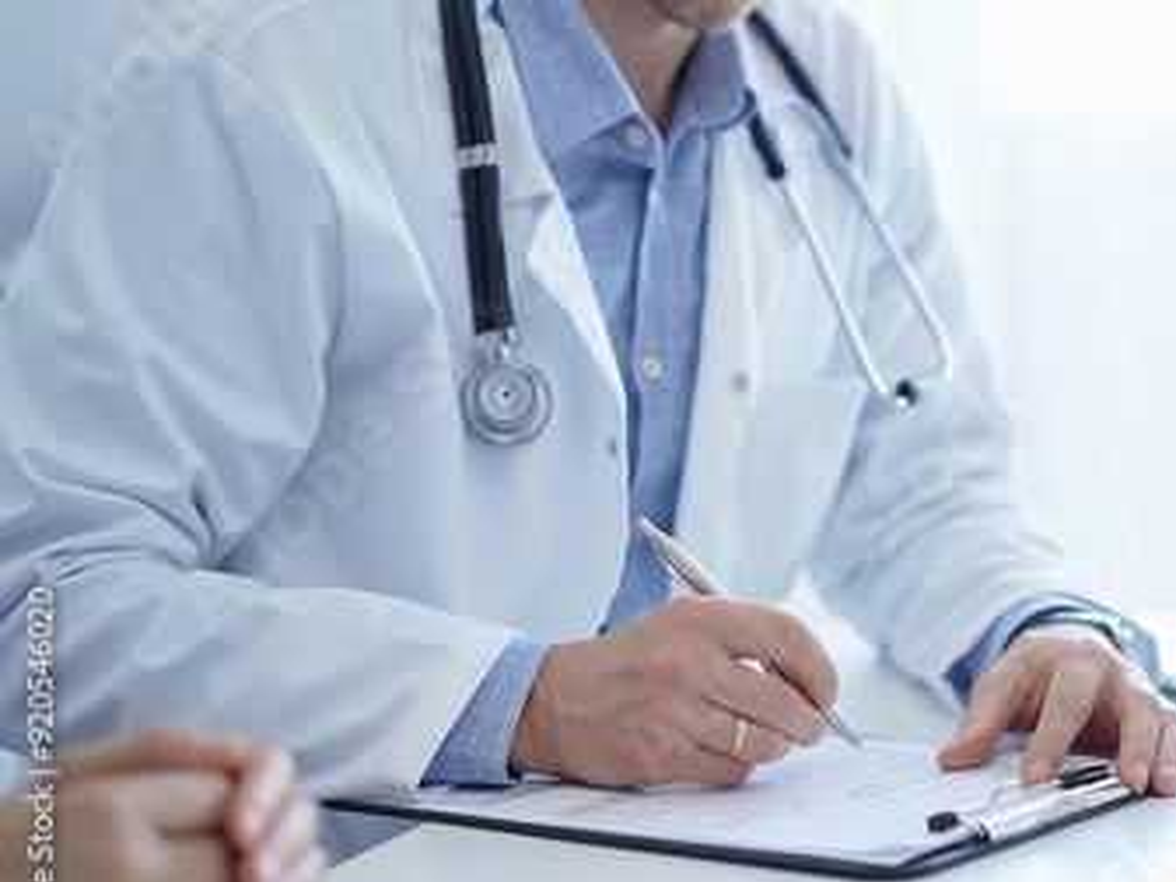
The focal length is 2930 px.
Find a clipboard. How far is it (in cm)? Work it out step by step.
Location: (799, 810)
Edge pixels: (323, 803), (1142, 796)
Size in pixels = √((1142 − 323)² + (803 − 796)²) = 819 px
Real size ≈ 30.4 cm
Distance = focal length × real size ÷ size in pixels = 2930 × 30.4 ÷ 819 = 108.8 cm
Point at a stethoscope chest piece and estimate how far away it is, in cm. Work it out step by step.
Location: (505, 400)
Edge pixels: (502, 348), (512, 442)
Size in pixels = √((512 − 502)² + (442 − 348)²) = 95 px
Real size ≈ 4.2 cm
Distance = focal length × real size ÷ size in pixels = 2930 × 4.2 ÷ 95 = 129.5 cm
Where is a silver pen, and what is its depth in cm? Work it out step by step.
Location: (712, 586)
Edge pixels: (638, 519), (855, 743)
Size in pixels = √((855 − 638)² + (743 − 519)²) = 312 px
Real size ≈ 12.7 cm
Distance = focal length × real size ÷ size in pixels = 2930 × 12.7 ÷ 312 = 119.3 cm
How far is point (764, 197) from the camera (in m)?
1.480
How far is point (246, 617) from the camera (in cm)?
116.0
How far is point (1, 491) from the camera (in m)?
1.173
